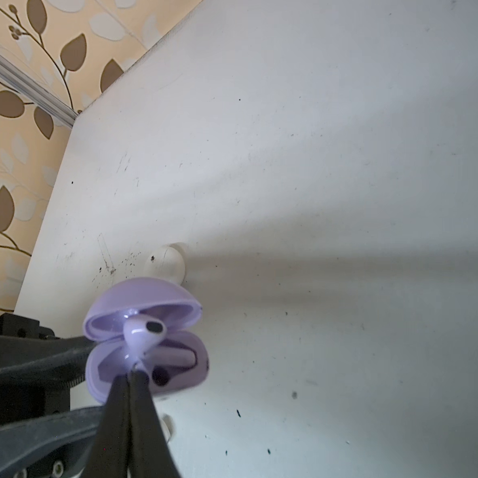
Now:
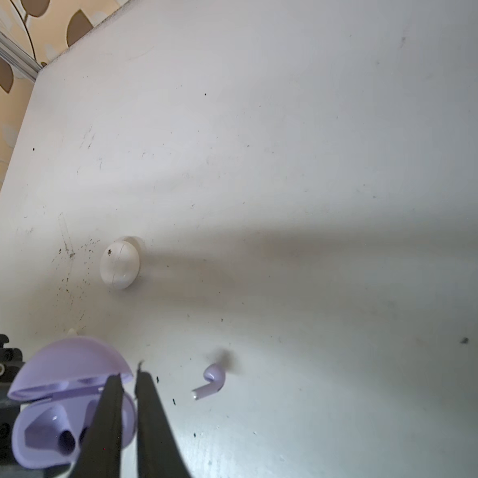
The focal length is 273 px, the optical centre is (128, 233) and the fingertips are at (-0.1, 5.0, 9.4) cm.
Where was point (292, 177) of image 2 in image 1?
[348, 153]
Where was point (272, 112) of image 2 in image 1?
[314, 99]
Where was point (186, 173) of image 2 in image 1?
[227, 173]
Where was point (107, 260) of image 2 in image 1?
[150, 266]
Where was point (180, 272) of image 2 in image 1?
[231, 270]
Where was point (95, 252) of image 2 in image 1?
[136, 265]
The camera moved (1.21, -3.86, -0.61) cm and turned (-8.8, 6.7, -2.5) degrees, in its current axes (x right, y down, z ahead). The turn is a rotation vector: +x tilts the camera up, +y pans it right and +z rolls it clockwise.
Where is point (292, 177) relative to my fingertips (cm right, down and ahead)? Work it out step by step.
Same point in image 1: (348, 153)
Lens distortion: small
Without the rotation = (348, 153) rotated by (8.8, -6.7, 2.5) degrees = (313, 123)
Shift in y = 123 - 177 = -54 px
Pixels from centre = 123 - 233 = -110 px
Depth = (focal length * move down - pixels from centre * move ahead) / shift = (273 * (-3.86) - (-110) * (-0.61)) / (-54) = (-1053.78 - 67.1) / (-54) = -1120.88 / (-54) = 20.8 cm
Right of the camera ≈ 12.6 cm
Down from the camera ≈ -4.0 cm
From the fingertips = (right, down, depth) - fingertips = (12.6, -4.0, 20.8) - (-0.1, 5.0, 9.4) = (12.7, -9.0, 11.4) cm
Between the fingers? no
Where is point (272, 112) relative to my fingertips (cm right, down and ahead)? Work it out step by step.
Same point in image 1: (314, 99)
Lens distortion: small
Without the rotation = (314, 99) rotated by (8.8, -6.7, 2.5) degrees = (291, 63)
Shift in y = 63 - 112 = -49 px
Pixels from centre = 63 - 233 = -170 px
Depth = (focal length * move down - pixels from centre * move ahead) / shift = (273 * (-3.86) - (-170) * (-0.61)) / (-49) = (-1053.78 - 103.7) / (-49) = -1157.48 / (-49) = 23.6 cm
Right of the camera ≈ 12.5 cm
Down from the camera ≈ -9.8 cm
From the fingertips = (right, down, depth) - fingertips = (12.5, -9.8, 23.6) - (-0.1, 5.0, 9.4) = (12.6, -14.8, 14.2) cm
Between the fingers? no
